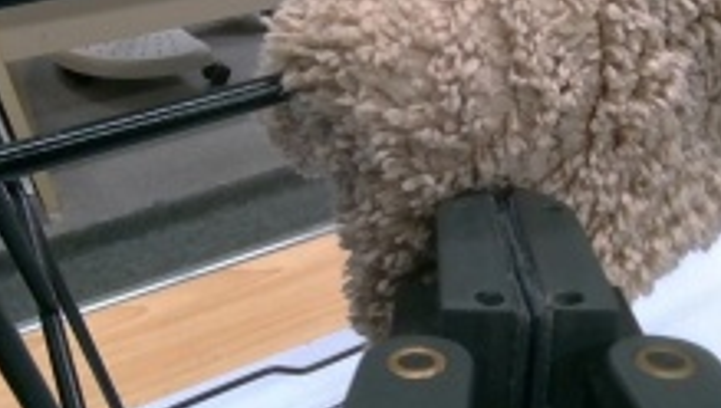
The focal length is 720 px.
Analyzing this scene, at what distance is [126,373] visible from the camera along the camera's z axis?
41.2cm

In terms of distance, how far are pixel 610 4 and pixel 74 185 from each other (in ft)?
4.94

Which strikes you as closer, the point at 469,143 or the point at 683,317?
the point at 469,143

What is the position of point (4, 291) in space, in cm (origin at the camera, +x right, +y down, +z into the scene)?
(-60.8, 15.0, 128.5)

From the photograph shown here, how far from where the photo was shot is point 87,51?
171.7 centimetres

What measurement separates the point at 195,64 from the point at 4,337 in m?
1.72

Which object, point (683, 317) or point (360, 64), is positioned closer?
point (360, 64)

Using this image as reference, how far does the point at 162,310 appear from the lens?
448 mm

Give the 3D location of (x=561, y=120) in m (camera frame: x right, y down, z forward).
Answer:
(0.033, -0.014, 0.114)

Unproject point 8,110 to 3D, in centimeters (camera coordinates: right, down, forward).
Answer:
(-60.4, -16.2, 129.0)

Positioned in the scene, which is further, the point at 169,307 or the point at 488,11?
the point at 169,307

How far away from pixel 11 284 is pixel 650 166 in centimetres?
135.0

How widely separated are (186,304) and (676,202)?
1.214 ft

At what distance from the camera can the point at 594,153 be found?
117 millimetres

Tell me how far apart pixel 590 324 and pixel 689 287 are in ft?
1.29

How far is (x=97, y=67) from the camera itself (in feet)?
5.59

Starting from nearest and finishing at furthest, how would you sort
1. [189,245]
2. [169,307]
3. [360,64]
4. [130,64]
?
[360,64] < [169,307] < [189,245] < [130,64]

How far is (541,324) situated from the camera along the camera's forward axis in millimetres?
77

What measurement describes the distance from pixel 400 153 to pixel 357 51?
15mm

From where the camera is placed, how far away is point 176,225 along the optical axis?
4.615 feet

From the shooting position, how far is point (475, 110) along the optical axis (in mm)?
106

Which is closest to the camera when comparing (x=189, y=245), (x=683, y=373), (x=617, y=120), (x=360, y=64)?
(x=683, y=373)

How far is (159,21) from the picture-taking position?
1344 millimetres
